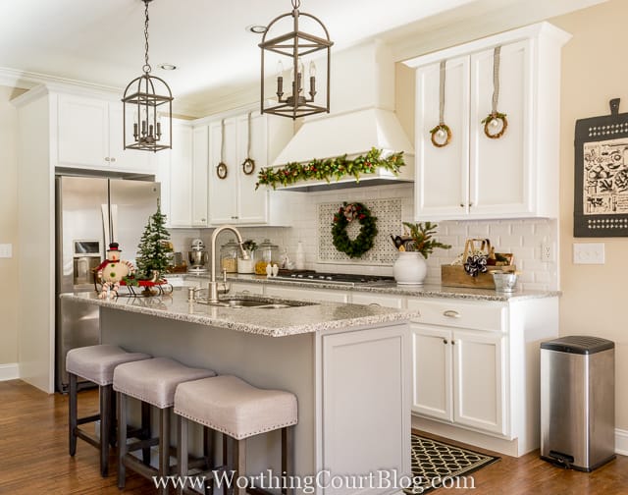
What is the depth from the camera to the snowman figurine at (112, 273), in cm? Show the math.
Edges: (121, 251), (99, 295)
Real size across the line of sight ≈ 29.1 cm
Size in pixels = √((121 - 99)² + (295 - 251)²) = 49 px
Focal length ≈ 600 px
Distance = focal length × real size / size in pixels = 600 × 29.1 / 49 = 356.3 cm
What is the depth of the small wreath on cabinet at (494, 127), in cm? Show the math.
Edges: (495, 111), (495, 139)
Real size across the line of sight ≈ 16.9 cm
Size in pixels = 139 - 111 = 28 px
Distance = focal length × real size / size in pixels = 600 × 16.9 / 28 = 362.1 cm
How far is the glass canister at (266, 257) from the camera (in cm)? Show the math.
Edges: (265, 238), (265, 274)
Real size across the line of sight ≈ 35.1 cm
Size in pixels = 274 - 238 = 36 px
Distance = focal length × real size / size in pixels = 600 × 35.1 / 36 = 585.0 cm
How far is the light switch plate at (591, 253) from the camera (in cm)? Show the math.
Edges: (572, 253), (605, 253)
Real size across the line of sight ≈ 20.0 cm
Size in pixels = 605 - 572 = 33 px
Distance = focal length × real size / size in pixels = 600 × 20.0 / 33 = 363.6 cm
